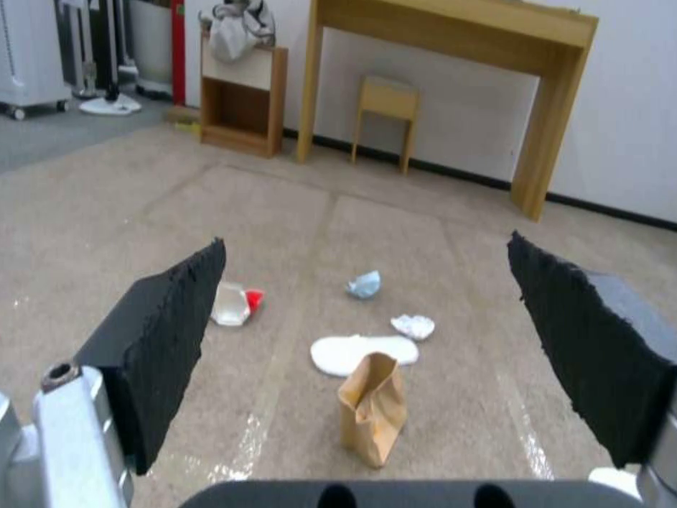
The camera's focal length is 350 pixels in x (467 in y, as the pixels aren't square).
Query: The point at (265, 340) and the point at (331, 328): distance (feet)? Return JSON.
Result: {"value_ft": 0.6}
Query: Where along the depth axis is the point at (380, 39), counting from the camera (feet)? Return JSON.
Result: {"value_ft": 7.3}
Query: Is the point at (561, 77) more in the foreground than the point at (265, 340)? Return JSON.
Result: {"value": false}
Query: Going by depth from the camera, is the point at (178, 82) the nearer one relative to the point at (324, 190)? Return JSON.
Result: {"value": false}
